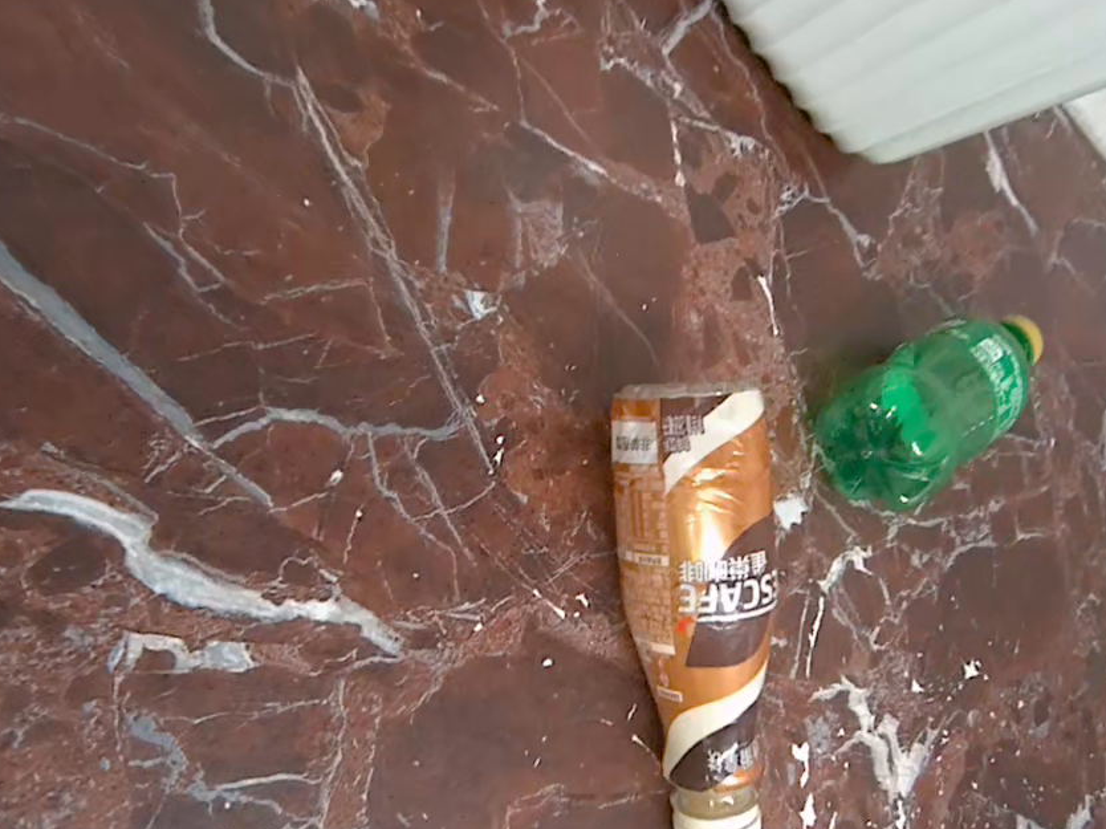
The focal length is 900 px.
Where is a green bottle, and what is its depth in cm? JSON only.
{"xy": [927, 410], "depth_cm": 39.4}
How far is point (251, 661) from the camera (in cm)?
26.2
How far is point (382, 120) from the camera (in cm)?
31.2
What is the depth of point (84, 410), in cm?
24.5
